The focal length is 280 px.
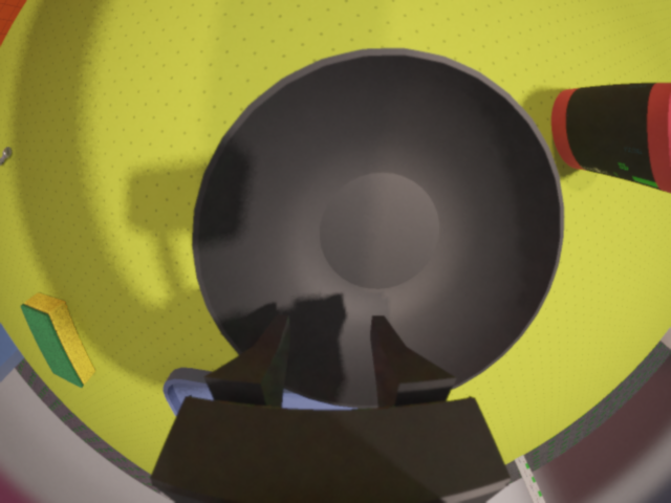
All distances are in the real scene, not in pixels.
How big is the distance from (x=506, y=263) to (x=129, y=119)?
0.253 metres

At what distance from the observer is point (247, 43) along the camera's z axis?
0.397ft

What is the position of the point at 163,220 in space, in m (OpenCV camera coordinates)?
(-0.114, -0.020, 0.158)

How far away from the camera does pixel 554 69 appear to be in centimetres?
12.0

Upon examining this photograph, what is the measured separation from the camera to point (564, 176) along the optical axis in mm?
148

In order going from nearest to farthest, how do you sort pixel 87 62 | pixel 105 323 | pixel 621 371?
pixel 87 62 < pixel 105 323 < pixel 621 371

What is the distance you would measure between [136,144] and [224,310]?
0.126 metres

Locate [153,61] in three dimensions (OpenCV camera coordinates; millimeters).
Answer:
(-115, -121, 119)

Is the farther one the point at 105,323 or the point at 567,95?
the point at 105,323

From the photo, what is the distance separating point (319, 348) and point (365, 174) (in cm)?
10.4

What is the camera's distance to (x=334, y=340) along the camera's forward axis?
0.540ft

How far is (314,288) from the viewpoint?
16.7cm

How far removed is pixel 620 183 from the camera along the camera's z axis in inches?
5.79

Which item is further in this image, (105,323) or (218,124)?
(105,323)

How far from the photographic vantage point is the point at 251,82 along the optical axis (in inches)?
5.13

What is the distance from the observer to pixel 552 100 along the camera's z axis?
0.129 m

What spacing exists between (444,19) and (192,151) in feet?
0.563
